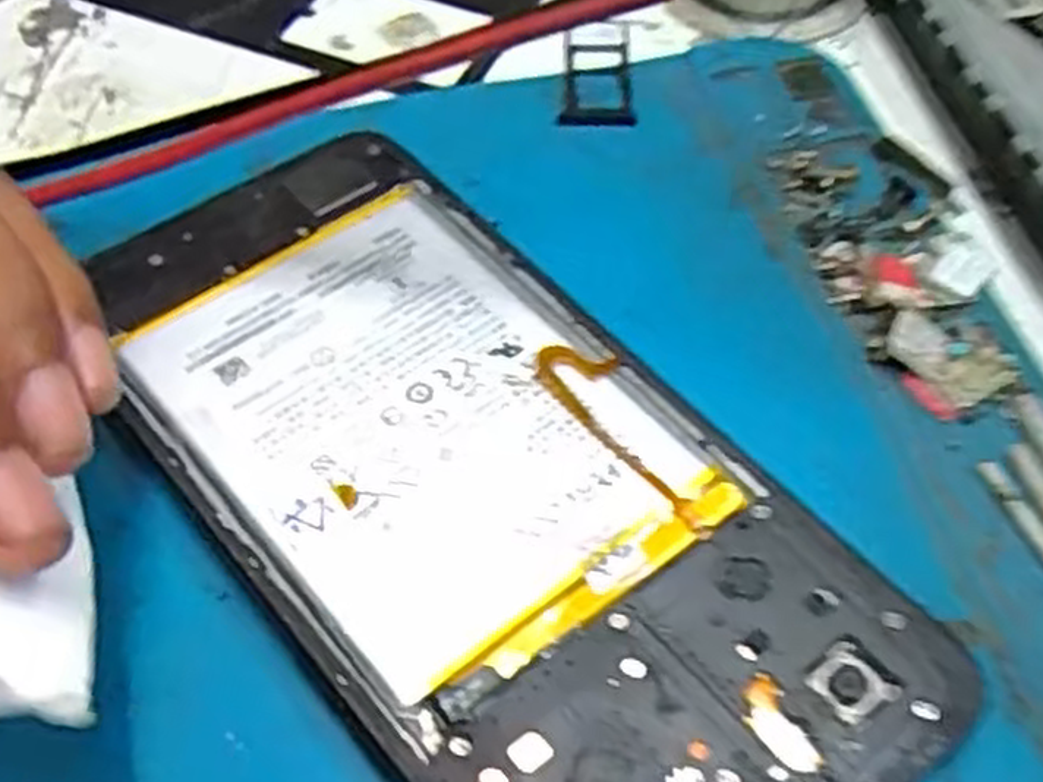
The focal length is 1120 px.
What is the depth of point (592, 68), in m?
0.249
